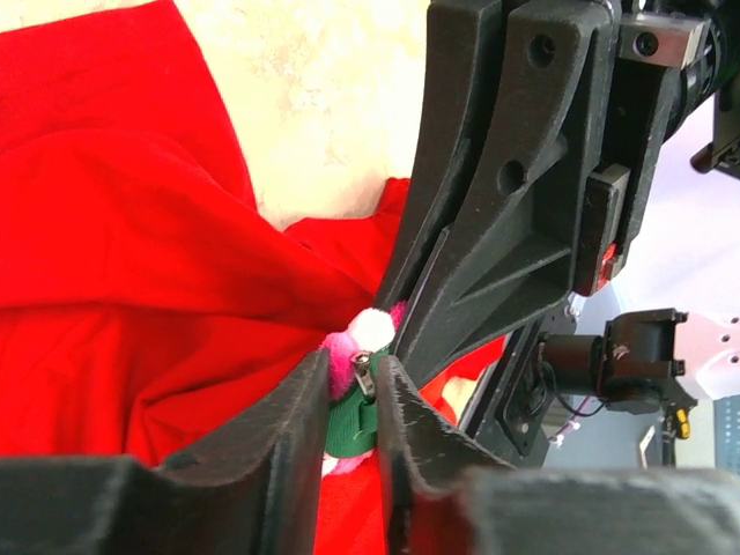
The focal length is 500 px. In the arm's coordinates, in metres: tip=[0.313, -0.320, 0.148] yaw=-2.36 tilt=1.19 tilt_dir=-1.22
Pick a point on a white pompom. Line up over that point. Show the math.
White pompom: at (372, 326)
Where the gripper would land: (198, 360)
Error right in the image ≈ 0.006 m
Error up in the image ≈ 0.011 m
Image right, in the arm's axes = (cos(yaw), sin(yaw)) = (cos(-2.36), sin(-2.36)) = (-0.710, -0.704)
Image up, in the arm's axes = (-sin(yaw), cos(yaw)) = (0.704, -0.710)
Move = error right * image right + error up * image up = 0.006 * (-0.710, -0.704) + 0.011 * (0.704, -0.710) = (0.003, -0.012) m
New position = tip + move = (0.313, -0.320) + (0.003, -0.012) = (0.316, -0.332) m
Distance to move = sqrt(0.003^2 + (-0.012)^2) = 0.012 m
Lined up to begin with (within 0.02 m)? 0.012 < 0.02, so yes
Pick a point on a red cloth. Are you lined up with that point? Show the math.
Red cloth: at (103, 306)
Where the gripper would land: (198, 360)
Error right in the image ≈ -0.031 m
Error up in the image ≈ 0.023 m
Image right, in the arm's axes = (cos(yaw), sin(yaw)) = (cos(-2.36), sin(-2.36)) = (-0.710, -0.704)
Image up, in the arm's axes = (-sin(yaw), cos(yaw)) = (0.704, -0.710)
Move = error right * image right + error up * image up = -0.031 * (-0.710, -0.704) + 0.023 * (0.704, -0.710) = (0.038, 0.005) m
New position = tip + move = (0.313, -0.320) + (0.038, 0.005) = (0.351, -0.315) m
Distance to move = sqrt(0.038^2 + 0.005^2) = 0.038 m
Lined up (within 0.02 m)? 0.038 >= 0.02, so no
